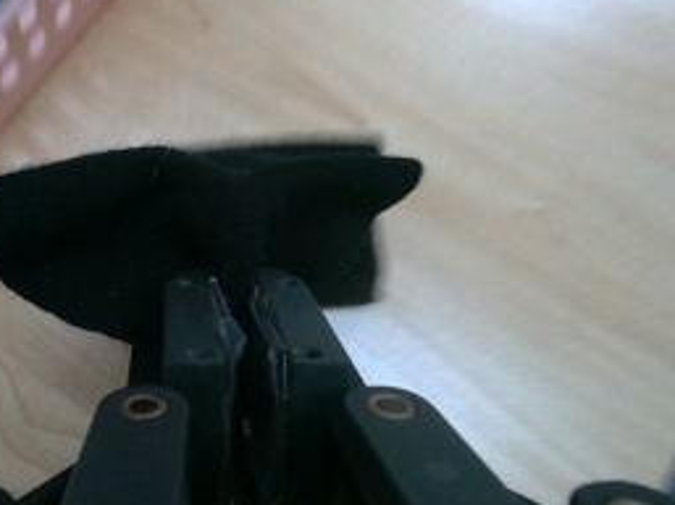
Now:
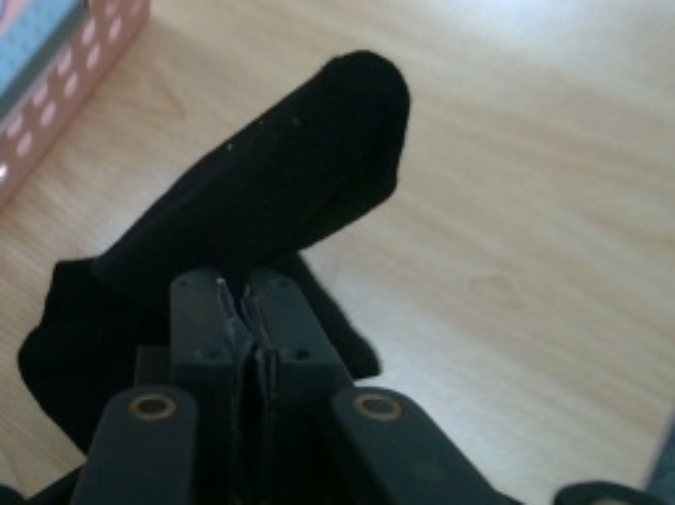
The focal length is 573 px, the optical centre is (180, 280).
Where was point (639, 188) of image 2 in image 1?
out of view
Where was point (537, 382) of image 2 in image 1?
[580, 323]
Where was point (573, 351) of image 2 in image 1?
[622, 291]
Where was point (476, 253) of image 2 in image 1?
[520, 184]
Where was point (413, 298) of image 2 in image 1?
[450, 229]
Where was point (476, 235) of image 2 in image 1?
[521, 164]
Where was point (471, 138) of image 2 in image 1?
[520, 61]
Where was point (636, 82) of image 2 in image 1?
out of view
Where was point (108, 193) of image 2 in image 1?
[126, 105]
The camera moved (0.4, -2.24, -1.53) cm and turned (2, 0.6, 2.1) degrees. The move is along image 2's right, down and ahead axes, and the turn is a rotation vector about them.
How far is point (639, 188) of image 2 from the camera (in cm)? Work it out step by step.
In image 1: out of view, so can't triangulate
Depth by eye ≈ 23.5 cm
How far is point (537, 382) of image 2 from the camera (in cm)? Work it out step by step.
In image 1: (580, 323)
Lens distortion: small
With the camera's turn undone = (580, 323) rotated by (-2, -0.6, -2.1) degrees = (574, 328)
Disparity in y = 328 - 382 = -54 px
Pixels from centre = 328 - 280 = 48 px
Depth = (focal length · move down - pixels from centre · move ahead) / disparity = (573 · (-2.24) - 48 · (-1.53)) / (-54) = (-1283.52 - (-73.44)) / (-54) = -1210.08 / (-54) = 22.4 cm
